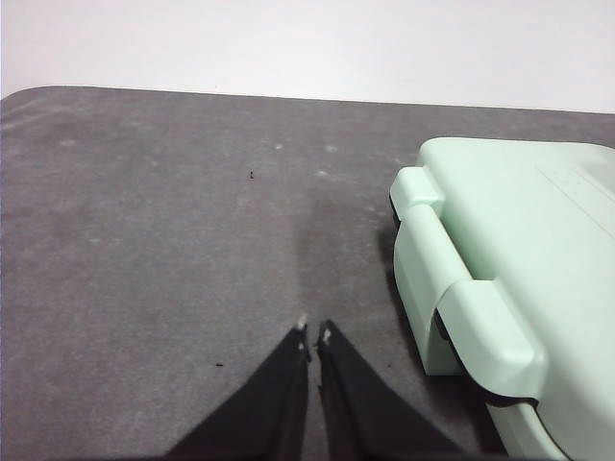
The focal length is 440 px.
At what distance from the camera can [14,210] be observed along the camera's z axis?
0.37 m

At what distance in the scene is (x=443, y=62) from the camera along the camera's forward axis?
2.212 feet

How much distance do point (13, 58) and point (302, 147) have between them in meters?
0.45

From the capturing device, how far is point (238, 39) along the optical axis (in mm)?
634

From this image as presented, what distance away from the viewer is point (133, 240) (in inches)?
13.56

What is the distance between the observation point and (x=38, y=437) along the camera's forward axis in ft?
0.68

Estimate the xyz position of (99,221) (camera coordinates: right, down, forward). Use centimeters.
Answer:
(-17.8, -0.8, 36.3)

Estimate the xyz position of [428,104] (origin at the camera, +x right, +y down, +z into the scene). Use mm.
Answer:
(184, -207, 712)

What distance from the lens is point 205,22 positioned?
618mm

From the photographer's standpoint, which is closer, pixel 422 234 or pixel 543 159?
pixel 422 234

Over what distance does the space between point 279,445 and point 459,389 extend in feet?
0.65

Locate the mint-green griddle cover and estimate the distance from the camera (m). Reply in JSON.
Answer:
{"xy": [519, 240], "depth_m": 0.221}

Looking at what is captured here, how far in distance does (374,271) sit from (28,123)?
18.15 inches

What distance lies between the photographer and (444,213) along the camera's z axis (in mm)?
272

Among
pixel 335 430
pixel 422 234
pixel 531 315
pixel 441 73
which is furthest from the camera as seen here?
pixel 441 73

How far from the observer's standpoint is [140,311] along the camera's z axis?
0.28 m

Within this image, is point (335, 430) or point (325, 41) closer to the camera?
point (335, 430)

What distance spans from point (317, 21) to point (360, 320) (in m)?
0.49
